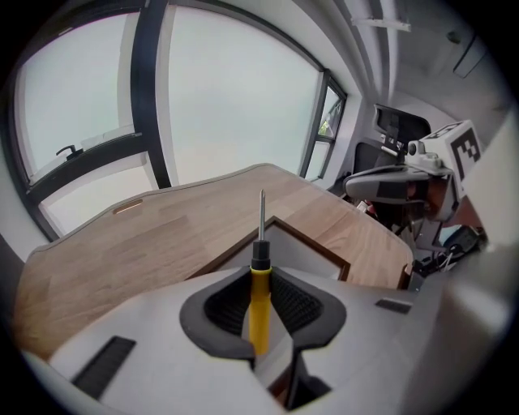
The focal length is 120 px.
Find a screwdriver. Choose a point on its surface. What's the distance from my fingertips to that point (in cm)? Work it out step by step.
Where the fingertips would meet: at (267, 263), depth ≈ 11.0 cm
Screwdriver: at (258, 284), depth ≈ 9.8 cm
Forward = object depth − fingertip depth = 9.8 − 11.0 = -1.2 cm
Right of the fingertips ≈ -0.8 cm
Down from the fingertips ≈ 1.5 cm
Total distance = √(forward² + right² + down²) = √((-1.2)² + (-0.8)² + 1.5²) = 2.1 cm
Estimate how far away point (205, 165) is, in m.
0.826
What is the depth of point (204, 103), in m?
0.580
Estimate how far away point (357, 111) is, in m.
1.364
